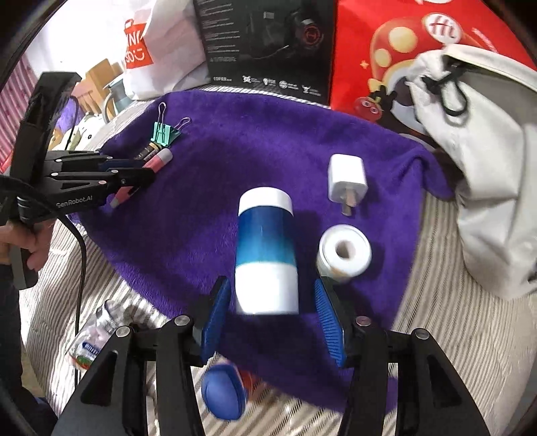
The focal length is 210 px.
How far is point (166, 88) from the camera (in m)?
0.275
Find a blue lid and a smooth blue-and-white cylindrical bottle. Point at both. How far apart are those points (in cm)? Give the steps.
Blue lid: pixel (222, 389), depth ~ 8.1 cm
Smooth blue-and-white cylindrical bottle: pixel (265, 267), depth ~ 10.4 cm
Offset in the image plane ~ 6.8 cm
Depth offset = 10.4 - 8.1 = 2.3 cm
Distance = sqrt(offset in the image plane**2 + depth offset**2) = sqrt(6.8**2 + 2.3**2) = 7.2 cm
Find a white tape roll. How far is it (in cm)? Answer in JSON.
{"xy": [344, 256], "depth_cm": 11.6}
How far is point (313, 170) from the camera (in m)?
0.175
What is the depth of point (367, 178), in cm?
16.7
